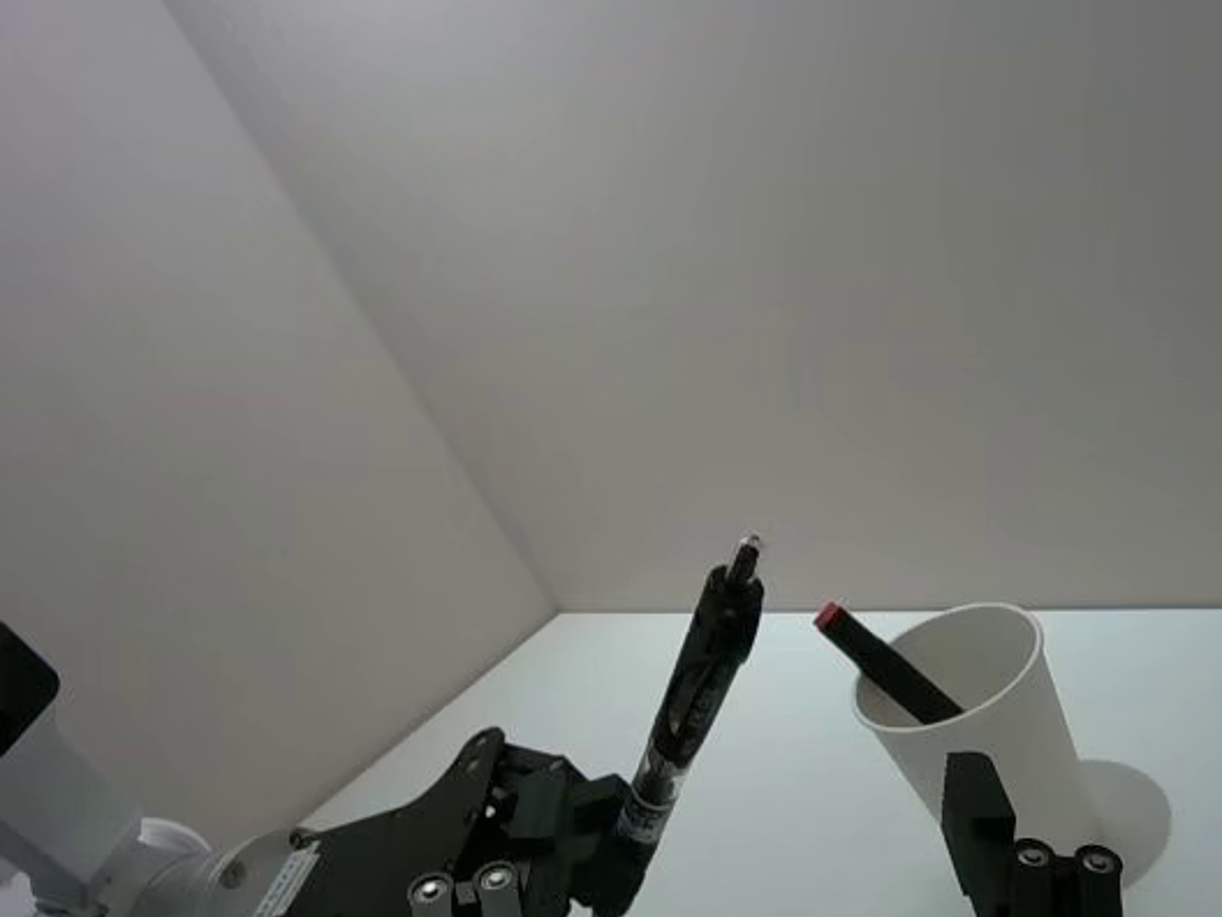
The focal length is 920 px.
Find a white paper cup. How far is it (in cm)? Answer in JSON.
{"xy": [980, 654], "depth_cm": 42.6}
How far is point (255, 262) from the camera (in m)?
0.887
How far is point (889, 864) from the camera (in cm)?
48.3
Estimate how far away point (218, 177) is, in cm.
86.7
